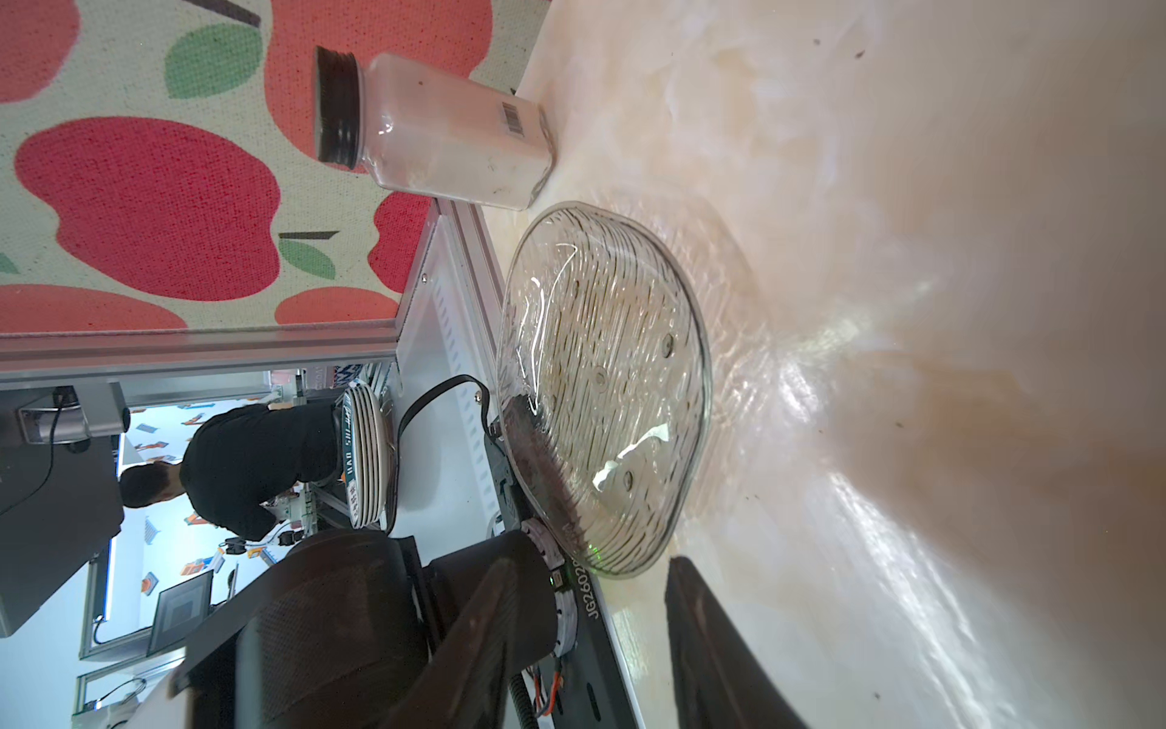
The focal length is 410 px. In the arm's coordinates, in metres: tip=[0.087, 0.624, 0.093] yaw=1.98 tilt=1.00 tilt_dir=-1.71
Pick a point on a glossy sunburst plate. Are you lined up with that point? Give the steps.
Glossy sunburst plate: at (605, 362)
Spot straight below the gripper: (751, 507)
Error right in the picture ≈ -0.075 m
Error up in the picture ≈ 0.042 m
Picture right, in the arm's axes = (cos(yaw), sin(yaw)) = (cos(1.98), sin(1.98)) = (-0.398, 0.917)
Picture up, in the arm's axes = (-sin(yaw), cos(yaw)) = (-0.917, -0.398)
Move = error right × picture right + error up × picture up = -0.075 × (-0.398, 0.917) + 0.042 × (-0.917, -0.398) = (-0.009, -0.085) m
Goal = tip + move = (0.087, 0.624) + (-0.009, -0.085) = (0.078, 0.539) m
Length of the move = √((-0.009)² + (-0.085)²) = 0.085 m
Lined up (within 0.02 m)? 0.085 ≥ 0.02, so no
